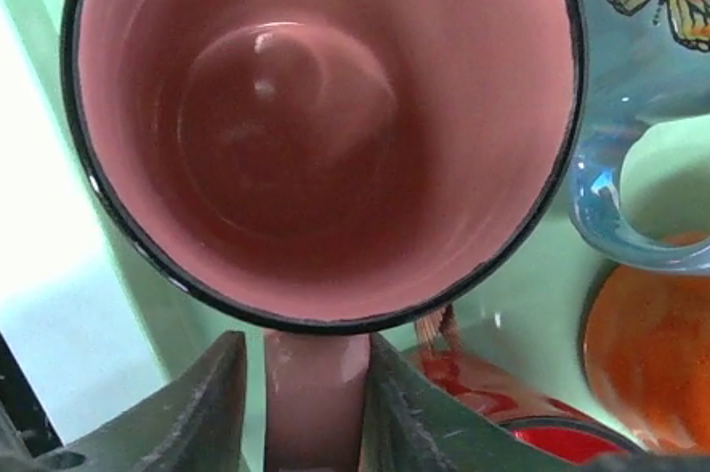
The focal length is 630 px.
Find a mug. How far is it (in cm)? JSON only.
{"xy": [318, 127], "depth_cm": 15.3}
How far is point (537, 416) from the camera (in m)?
0.153
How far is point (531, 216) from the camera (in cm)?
10.7
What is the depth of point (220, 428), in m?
0.110
